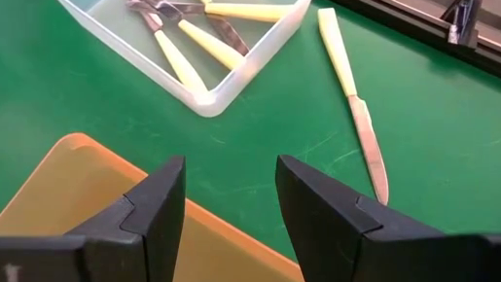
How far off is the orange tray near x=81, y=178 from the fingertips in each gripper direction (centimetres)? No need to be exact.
Left by 14 cm / down by 11 cm / forward by 18 cm
